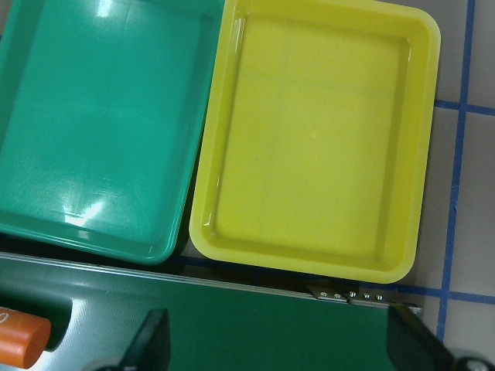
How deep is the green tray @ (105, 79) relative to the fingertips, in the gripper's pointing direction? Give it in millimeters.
About 300 millimeters
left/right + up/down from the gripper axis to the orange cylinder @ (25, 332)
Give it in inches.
Left 8.8 inches / down 4.0 inches
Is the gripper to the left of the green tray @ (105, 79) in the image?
No
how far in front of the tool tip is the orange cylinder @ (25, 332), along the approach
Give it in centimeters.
About 16.7 centimeters
